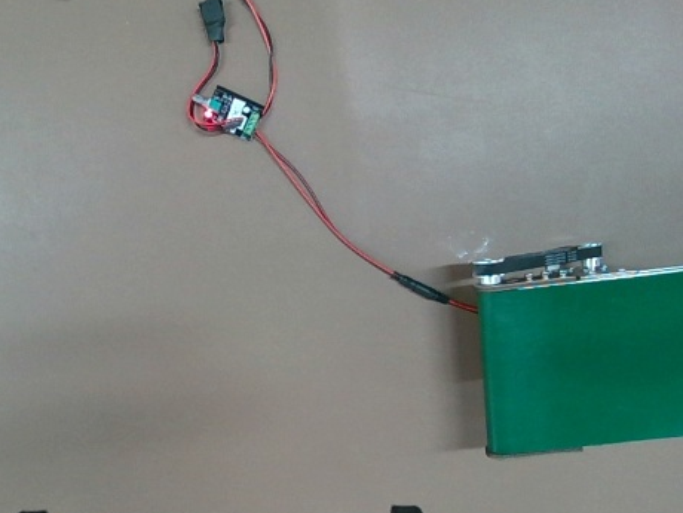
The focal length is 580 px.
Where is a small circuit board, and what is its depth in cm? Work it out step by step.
Pixel: (236, 112)
Edge pixels: (208, 103), (257, 125)
Size in the image = √((257 - 208)² + (125 - 103)²) = 54 px
Real size ≈ 5.0 cm
Distance from the camera = focal length × real size / size in the image = 580 × 5.0 / 54 = 53.7 cm
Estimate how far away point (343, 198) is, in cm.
55.3
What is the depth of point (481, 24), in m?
0.521
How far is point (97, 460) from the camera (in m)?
0.609
